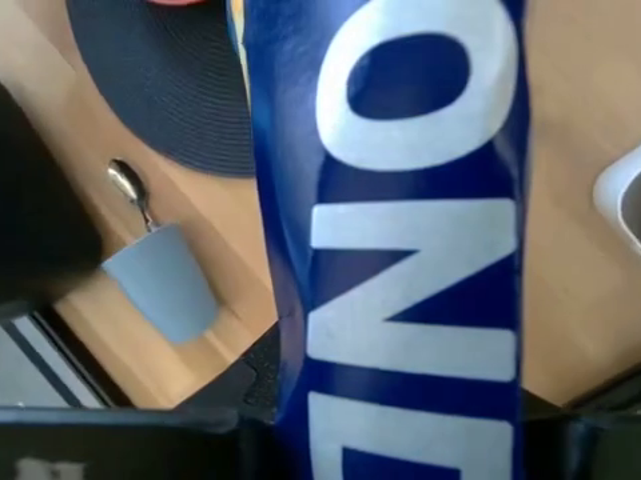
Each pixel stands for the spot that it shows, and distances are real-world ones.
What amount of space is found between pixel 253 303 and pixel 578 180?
0.964 feet

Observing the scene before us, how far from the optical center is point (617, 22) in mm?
302

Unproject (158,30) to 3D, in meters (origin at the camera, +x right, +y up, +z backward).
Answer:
(-0.151, 0.195, -0.392)

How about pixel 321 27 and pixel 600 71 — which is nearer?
pixel 321 27

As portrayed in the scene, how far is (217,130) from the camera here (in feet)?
1.296

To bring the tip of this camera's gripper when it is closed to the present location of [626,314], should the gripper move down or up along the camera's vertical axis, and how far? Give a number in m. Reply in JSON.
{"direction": "down", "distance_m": 0.036}

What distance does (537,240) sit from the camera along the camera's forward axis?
343 millimetres

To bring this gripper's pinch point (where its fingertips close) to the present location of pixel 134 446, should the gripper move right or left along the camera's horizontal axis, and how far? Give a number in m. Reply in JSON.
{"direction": "left", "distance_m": 0.020}

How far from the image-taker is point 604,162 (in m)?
0.321

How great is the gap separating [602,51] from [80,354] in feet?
1.889

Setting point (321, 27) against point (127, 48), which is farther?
point (127, 48)

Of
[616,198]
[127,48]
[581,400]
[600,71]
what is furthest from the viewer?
[127,48]

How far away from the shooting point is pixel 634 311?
1.095ft

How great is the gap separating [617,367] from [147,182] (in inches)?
17.49

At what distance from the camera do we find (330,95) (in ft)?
0.194

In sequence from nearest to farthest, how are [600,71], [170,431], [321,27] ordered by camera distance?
[170,431] < [321,27] < [600,71]

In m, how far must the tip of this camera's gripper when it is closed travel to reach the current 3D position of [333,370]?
0.053

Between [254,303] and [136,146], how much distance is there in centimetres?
19.8

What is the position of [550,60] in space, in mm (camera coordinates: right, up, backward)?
(164, 128, -317)

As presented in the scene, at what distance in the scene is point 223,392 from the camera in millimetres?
62

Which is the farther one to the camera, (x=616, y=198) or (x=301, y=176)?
(x=616, y=198)

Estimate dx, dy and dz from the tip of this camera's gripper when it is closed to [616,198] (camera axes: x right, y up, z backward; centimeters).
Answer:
(17.1, 4.5, -15.5)

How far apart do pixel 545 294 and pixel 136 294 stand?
342mm

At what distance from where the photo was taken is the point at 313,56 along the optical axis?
2.40 inches

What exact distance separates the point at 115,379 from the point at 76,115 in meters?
0.301

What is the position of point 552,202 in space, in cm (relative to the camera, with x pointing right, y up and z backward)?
(17.4, 2.9, -33.5)

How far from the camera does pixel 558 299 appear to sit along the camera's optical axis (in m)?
0.347
